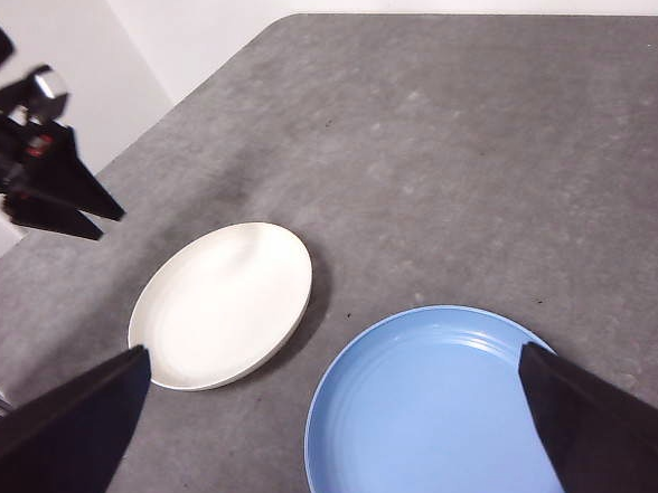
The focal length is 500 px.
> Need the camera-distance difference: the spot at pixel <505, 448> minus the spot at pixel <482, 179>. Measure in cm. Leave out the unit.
-17.2
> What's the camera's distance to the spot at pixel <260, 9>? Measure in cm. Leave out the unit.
100.8
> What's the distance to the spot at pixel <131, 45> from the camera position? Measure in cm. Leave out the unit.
138.2
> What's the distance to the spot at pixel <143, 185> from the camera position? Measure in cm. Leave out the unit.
74.0
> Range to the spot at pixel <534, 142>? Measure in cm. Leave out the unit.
53.2
